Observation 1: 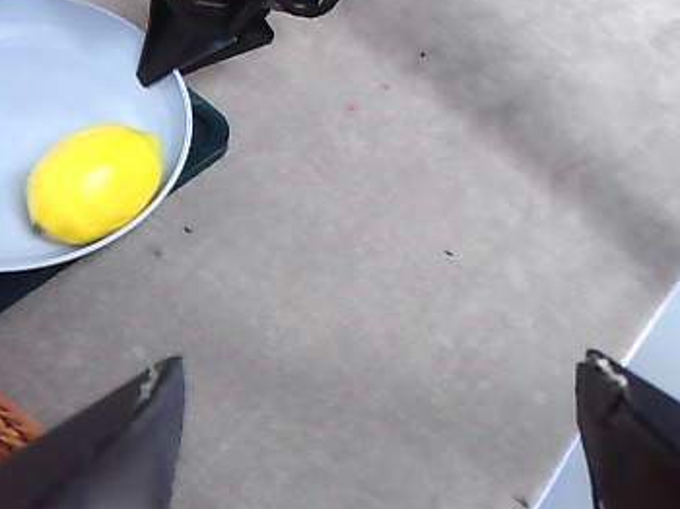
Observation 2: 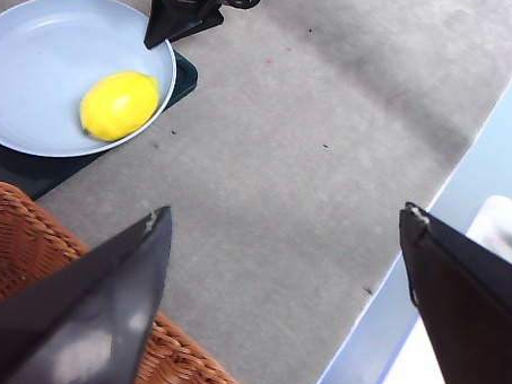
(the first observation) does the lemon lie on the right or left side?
left
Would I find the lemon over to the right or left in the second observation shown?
left
